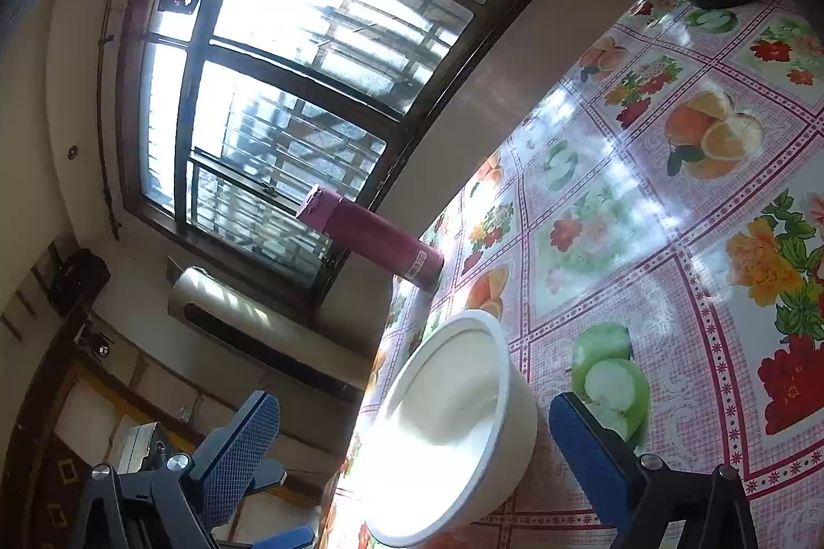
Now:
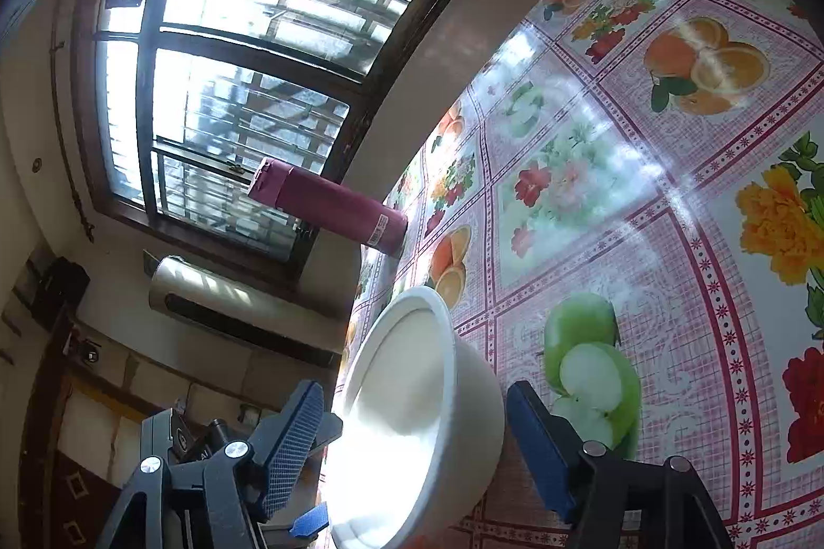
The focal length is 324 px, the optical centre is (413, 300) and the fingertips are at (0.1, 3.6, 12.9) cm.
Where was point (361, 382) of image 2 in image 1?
[403, 394]
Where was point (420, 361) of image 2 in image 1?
[460, 379]
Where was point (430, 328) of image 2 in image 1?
[478, 348]
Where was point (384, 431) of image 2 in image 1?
[420, 440]
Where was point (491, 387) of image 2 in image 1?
[529, 399]
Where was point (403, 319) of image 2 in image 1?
[451, 339]
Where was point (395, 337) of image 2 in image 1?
[441, 355]
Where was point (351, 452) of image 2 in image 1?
[387, 458]
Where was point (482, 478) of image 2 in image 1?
[516, 476]
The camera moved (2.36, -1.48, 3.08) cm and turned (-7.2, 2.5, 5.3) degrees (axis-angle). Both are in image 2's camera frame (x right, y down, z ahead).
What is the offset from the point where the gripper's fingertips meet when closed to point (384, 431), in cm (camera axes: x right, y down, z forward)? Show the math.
Match in image 1: (420, 440)
Lens distortion: small
With the camera's turn undone = (420, 440) rotated by (7.2, -2.5, -5.3) degrees = (416, 393)
Disparity in y = 393 - 431 = -38 px
Pixels from centre = 393 - 300 = 93 px
Depth = (focal length · move down - pixels from centre · move ahead) / disparity = (324 · (-1.48) - 93 · 3.08) / (-38) = (-479.52 - 286.44) / (-38) = -765.96 / (-38) = 20.2 cm
Right of the camera ≈ -1.9 cm
Down from the camera ≈ 8.7 cm
From the fingertips = (right, down, depth) - fingertips = (-1.9, 8.7, 20.2) - (0.1, 3.6, 12.9) = (-2.0, 5.1, 7.3) cm
If I closed now, would that point be between the fingertips? no
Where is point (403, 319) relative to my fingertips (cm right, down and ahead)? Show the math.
Match in image 1: (451, 339)
Lens distortion: small
With the camera's turn undone = (451, 339) rotated by (7.2, -2.5, -5.3) degrees = (438, 295)
Disparity in x = 438 - 403 = 35 px
Pixels from centre = 438 - 413 = 25 px
Depth = (focal length · move right - pixels from centre · move ahead) / disparity = (324 · 2.36 - 25 · 3.08) / 35 = (764.64 - 77) / 35 = 687.64 / 35 = 19.6 cm
Right of the camera = (x - centre x) · depth / focal length = (403 - 413) · 19.6 / 324 = -0.6 cm
Down from the camera = (y - centre y) · depth / focal length = (319 - 300) · 19.6 / 324 = 1.1 cm
From the fingertips = (right, down, depth) - fingertips = (-0.6, 1.1, 19.6) - (0.1, 3.6, 12.9) = (-0.7, -2.5, 6.7) cm
If I closed now, would that point be between the fingertips? no
